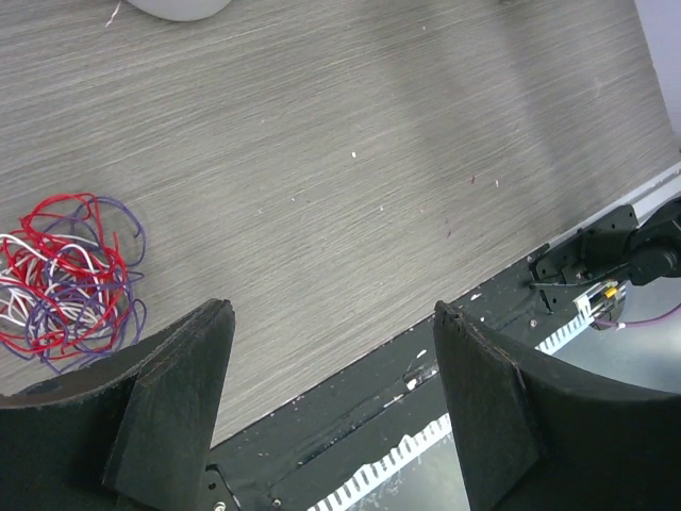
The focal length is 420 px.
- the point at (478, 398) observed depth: 102 mm.
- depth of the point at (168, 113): 360 mm.
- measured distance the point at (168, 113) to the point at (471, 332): 344 mm.
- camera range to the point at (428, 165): 459 mm.
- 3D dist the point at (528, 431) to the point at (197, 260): 334 mm.
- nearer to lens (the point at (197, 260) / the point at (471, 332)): The point at (471, 332).
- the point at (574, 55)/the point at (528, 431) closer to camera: The point at (528, 431).
